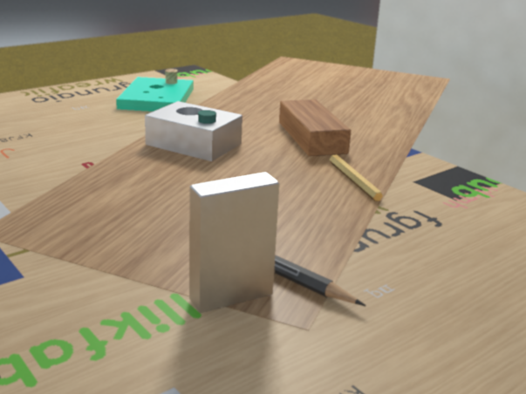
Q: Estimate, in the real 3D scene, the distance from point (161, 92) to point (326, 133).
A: around 8.0 inches
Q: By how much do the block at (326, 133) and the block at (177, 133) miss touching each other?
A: around 1.9 inches
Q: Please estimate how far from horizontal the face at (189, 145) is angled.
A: around 90°
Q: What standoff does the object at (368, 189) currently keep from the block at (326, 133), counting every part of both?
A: around 0.6 inches
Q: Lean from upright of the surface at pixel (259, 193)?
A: around 0°
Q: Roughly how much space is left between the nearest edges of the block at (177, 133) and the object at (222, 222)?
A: around 7.1 inches
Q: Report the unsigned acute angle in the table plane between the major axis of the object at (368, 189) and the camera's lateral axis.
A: around 70°
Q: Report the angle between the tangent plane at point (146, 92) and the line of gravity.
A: around 89°
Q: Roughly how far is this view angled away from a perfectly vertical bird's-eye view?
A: around 65°
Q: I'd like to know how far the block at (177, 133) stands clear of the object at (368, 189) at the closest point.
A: around 3.2 inches
